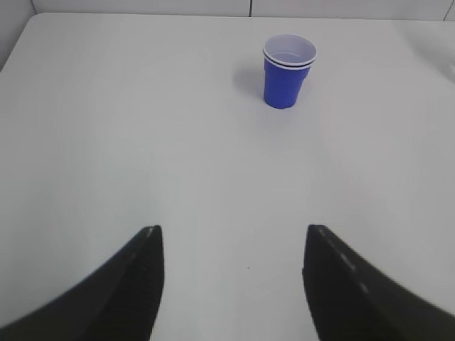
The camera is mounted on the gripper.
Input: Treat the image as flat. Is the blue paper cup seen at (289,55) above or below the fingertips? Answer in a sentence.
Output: In the image, the blue paper cup seen at (289,55) is above the fingertips.
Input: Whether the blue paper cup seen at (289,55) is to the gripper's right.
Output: yes
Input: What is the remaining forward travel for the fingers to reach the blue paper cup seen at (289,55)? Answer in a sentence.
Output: The approach-axis offset between the TCP and the blue paper cup seen at (289,55) is 17.1 in.
